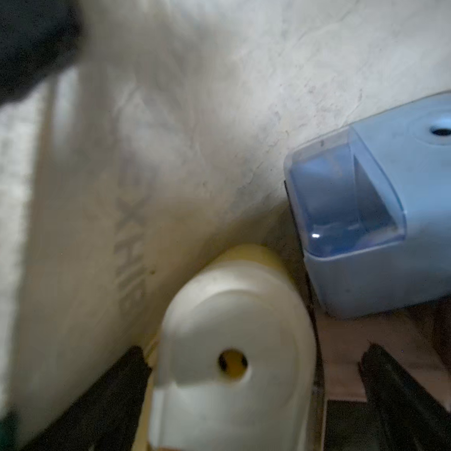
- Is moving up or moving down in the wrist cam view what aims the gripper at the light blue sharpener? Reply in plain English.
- Up, toward the light blue sharpener.
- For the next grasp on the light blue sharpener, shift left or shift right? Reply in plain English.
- Should be right.
